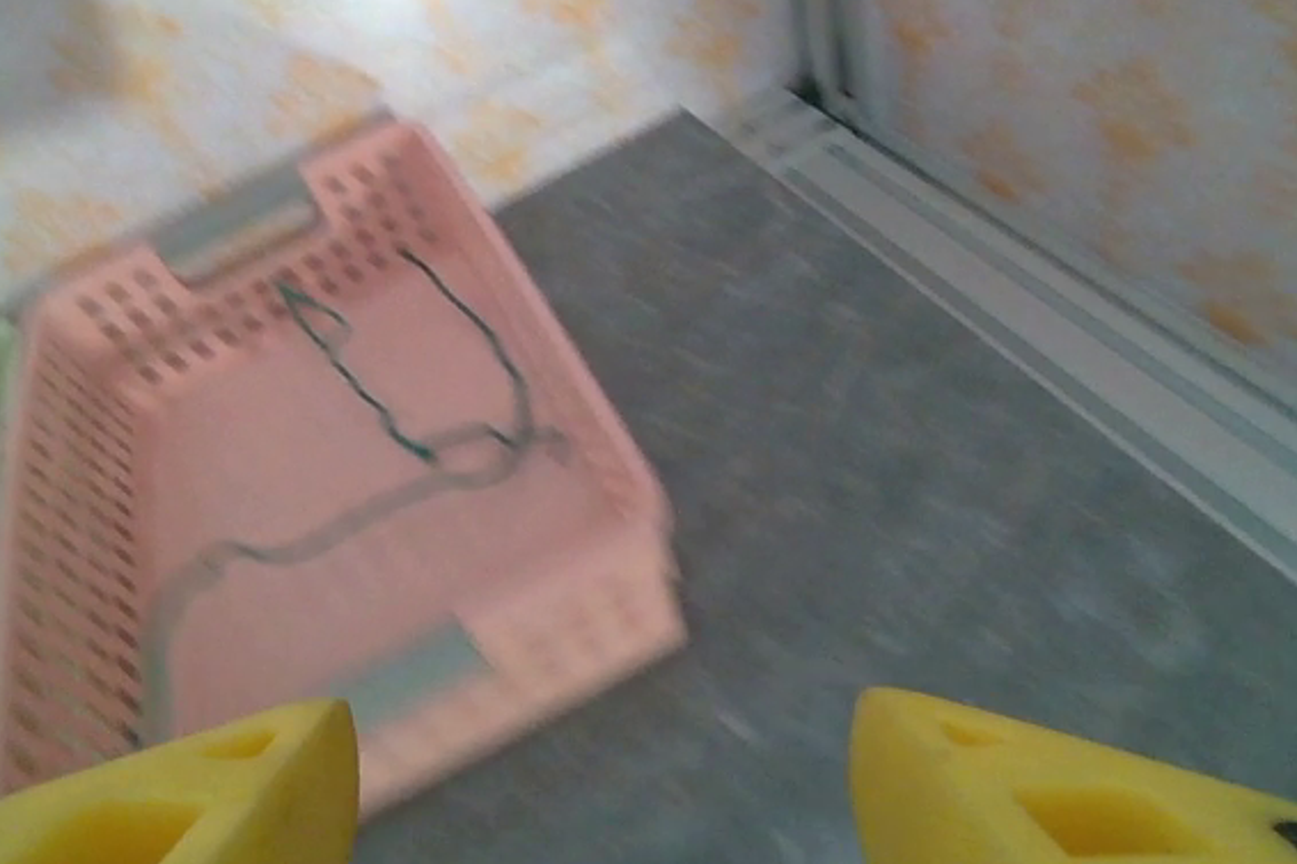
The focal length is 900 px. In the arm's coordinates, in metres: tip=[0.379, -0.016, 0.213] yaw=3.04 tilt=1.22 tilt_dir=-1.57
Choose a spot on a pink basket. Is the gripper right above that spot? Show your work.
Pink basket: pixel (541, 645)
Spot straight below the gripper: below the image
Error right in the image ≈ -0.060 m
Error up in the image ≈ 0.091 m
Image right, in the arm's axes = (cos(yaw), sin(yaw)) = (cos(3.04), sin(3.04)) = (-0.995, 0.101)
Image up, in the arm's axes = (-sin(yaw), cos(yaw)) = (-0.101, -0.995)
Move = error right × image right + error up × image up = -0.060 × (-0.995, 0.101) + 0.091 × (-0.101, -0.995) = (0.051, -0.097) m
New position = tip + move = (0.379, -0.016) + (0.051, -0.097) = (0.430, -0.113) m
Length of the move = √(0.051² + (-0.097)²) = 0.110 m
Lined up (within 0.02 m)? 0.110 ≥ 0.02, so no
